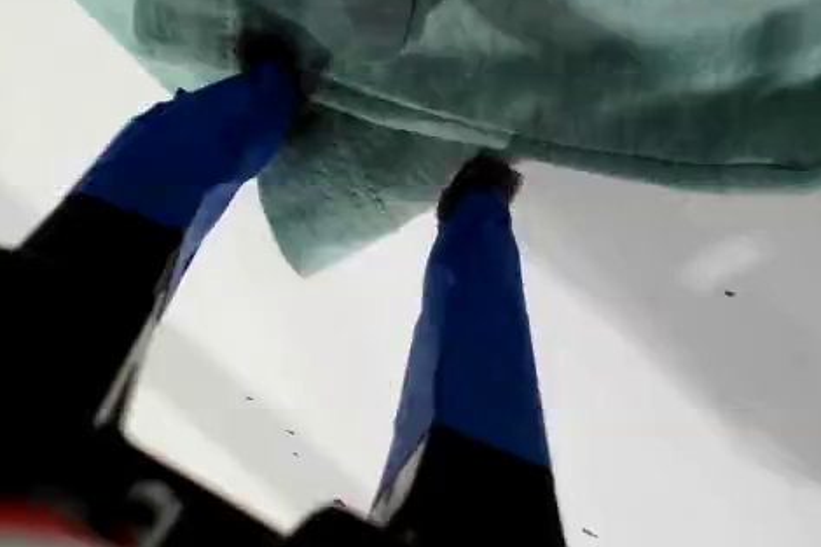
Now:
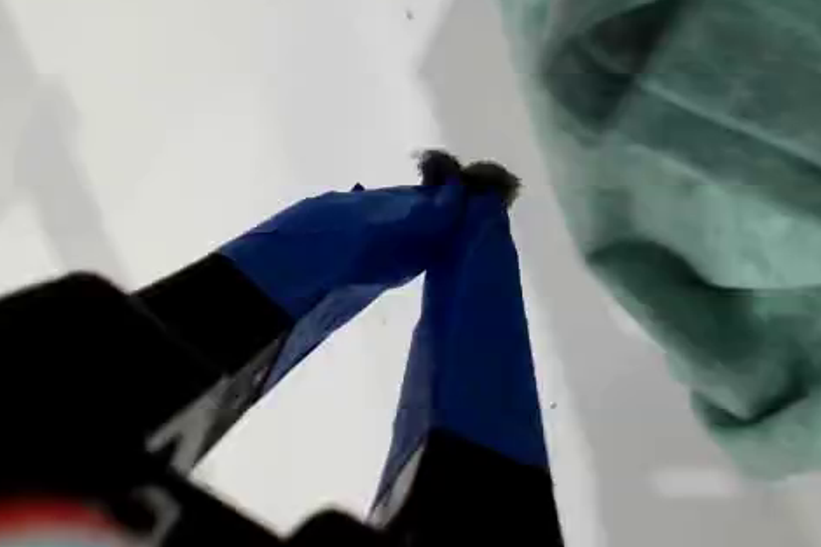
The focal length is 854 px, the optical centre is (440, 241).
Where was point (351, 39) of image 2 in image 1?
out of view
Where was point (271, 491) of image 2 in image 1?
[333, 409]
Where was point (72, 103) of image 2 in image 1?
out of view
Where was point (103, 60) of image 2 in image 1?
out of view
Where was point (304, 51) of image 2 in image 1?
out of view
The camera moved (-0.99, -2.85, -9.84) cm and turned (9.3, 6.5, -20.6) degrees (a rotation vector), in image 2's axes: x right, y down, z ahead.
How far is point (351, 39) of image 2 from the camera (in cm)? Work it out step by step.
In image 1: out of view, so can't triangulate
Depth ~ 21.1 cm
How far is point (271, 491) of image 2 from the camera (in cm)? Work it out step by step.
In image 1: (333, 409)
Lens distortion: small
With the camera's turn undone = (333, 409) rotated by (-9.3, -6.5, 20.6) degrees = (146, 491)
Parallax in x = 146 - 271 = -125 px
Pixels from centre = 146 - 440 = -294 px
Depth = (focal length * move right - pixels from centre * move ahead) / parallax = (854 * (-0.99) - (-294) * (-9.84)) / (-125) = (-845.46 - 2892.96) / (-125) = -3738.42 / (-125) = 29.9 cm
